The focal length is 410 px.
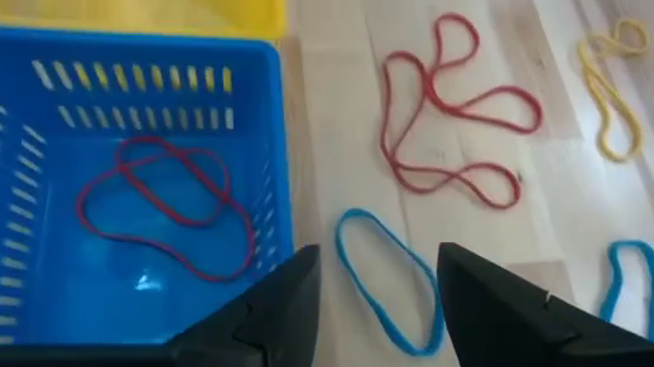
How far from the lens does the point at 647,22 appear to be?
0.31 meters

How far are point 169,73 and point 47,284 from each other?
10.1cm

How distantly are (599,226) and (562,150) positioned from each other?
0.05m

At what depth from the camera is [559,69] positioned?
0.27m

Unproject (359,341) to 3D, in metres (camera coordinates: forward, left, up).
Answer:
(0.186, -0.015, -0.073)

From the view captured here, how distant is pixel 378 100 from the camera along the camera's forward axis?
23.9cm

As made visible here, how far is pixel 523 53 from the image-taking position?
0.898ft

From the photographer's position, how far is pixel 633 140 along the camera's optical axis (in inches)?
10.30

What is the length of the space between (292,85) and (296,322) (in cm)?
17.9

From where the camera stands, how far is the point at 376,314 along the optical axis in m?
0.19

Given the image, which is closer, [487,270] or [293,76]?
[487,270]

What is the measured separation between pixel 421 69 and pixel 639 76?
0.569ft

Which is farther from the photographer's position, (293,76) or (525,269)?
(293,76)

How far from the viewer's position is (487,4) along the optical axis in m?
0.28

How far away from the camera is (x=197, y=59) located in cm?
16.9

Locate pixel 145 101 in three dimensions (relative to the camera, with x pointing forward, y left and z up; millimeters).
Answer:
(186, 80, 36)

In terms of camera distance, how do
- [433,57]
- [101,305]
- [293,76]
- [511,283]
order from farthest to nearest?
[433,57], [293,76], [101,305], [511,283]

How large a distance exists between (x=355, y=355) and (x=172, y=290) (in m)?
0.09

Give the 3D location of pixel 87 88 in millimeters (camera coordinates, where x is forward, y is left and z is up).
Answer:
(176, 100, 40)

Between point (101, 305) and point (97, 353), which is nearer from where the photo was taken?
point (97, 353)

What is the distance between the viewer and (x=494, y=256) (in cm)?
21.3

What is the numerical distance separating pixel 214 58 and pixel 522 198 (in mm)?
180

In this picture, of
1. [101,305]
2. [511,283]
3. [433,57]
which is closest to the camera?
[511,283]
